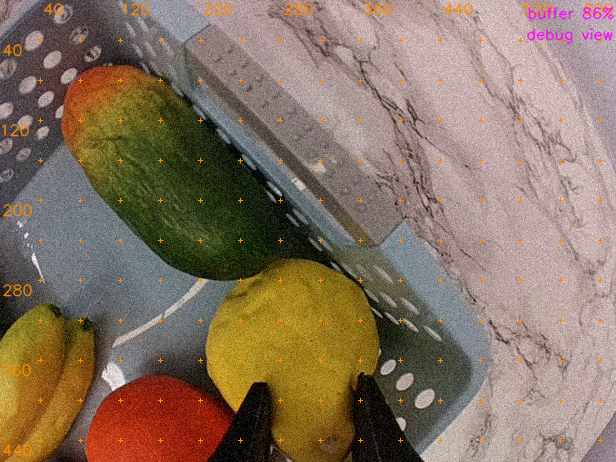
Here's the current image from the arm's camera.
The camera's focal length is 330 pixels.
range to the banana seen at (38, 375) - 9.7 centimeters
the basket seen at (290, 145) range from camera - 8.4 centimeters
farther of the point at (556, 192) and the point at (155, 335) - the point at (556, 192)
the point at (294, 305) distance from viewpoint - 11.0 centimeters
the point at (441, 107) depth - 18.6 centimeters
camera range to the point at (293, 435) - 7.9 centimeters
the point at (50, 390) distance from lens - 10.5 centimeters
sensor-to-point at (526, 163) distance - 19.8 centimeters
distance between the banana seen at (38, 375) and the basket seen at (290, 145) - 13.4 centimeters
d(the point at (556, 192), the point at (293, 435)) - 25.0 centimeters
